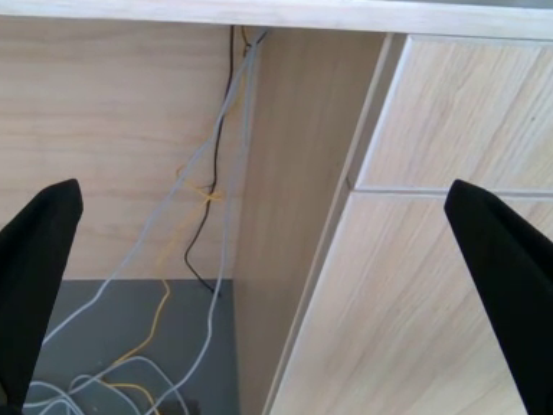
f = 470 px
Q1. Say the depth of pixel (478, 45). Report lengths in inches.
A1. 11.6

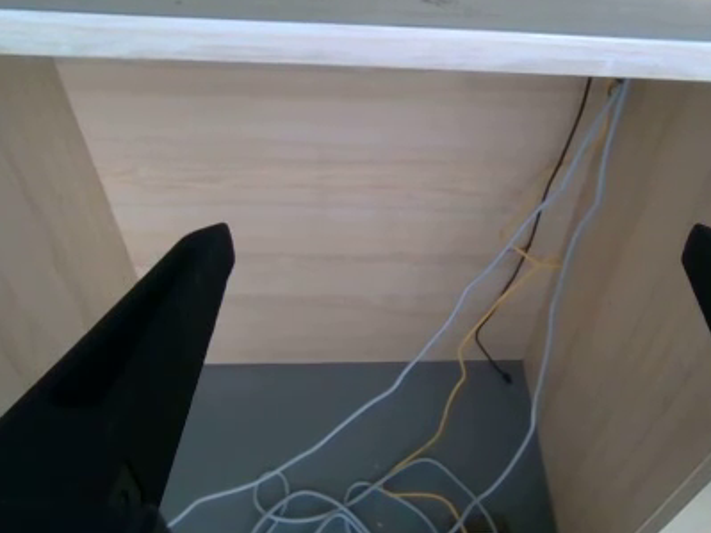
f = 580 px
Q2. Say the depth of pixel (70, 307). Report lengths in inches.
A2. 32.2

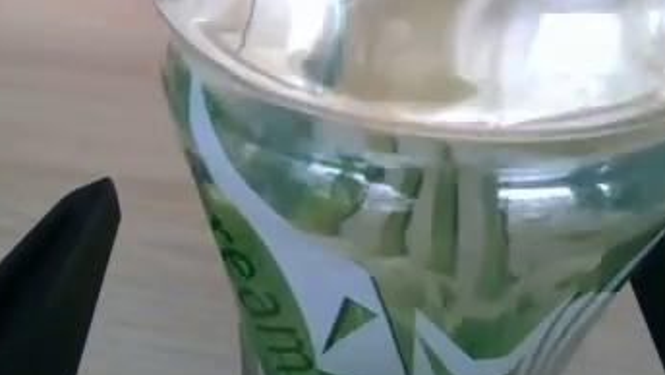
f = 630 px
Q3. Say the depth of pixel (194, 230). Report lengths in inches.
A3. 10.3

